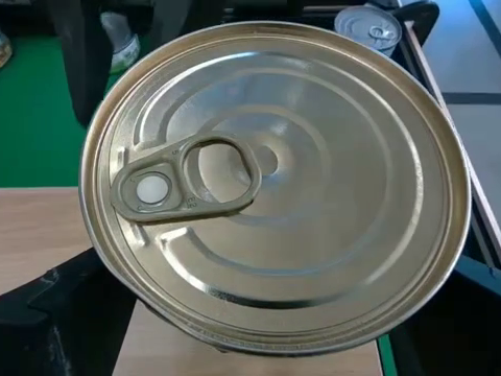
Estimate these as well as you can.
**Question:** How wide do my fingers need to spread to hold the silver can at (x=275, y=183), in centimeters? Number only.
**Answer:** 9

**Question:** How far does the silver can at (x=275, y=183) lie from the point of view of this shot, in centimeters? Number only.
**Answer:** 8

